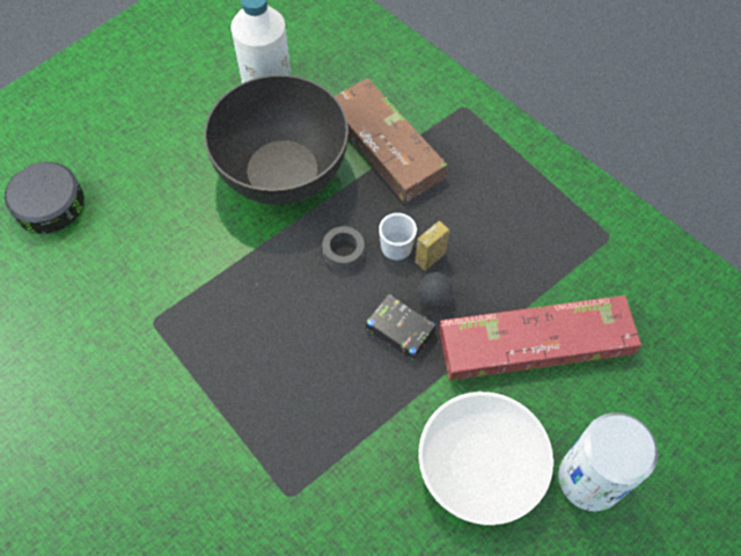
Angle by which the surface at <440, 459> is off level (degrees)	30 deg
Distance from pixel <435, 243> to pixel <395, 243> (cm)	4.6 centimeters
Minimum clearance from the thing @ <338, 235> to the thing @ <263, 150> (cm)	4.6 centimeters
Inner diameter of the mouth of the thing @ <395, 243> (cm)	3.9 centimeters
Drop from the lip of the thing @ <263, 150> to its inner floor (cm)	7.8 centimeters
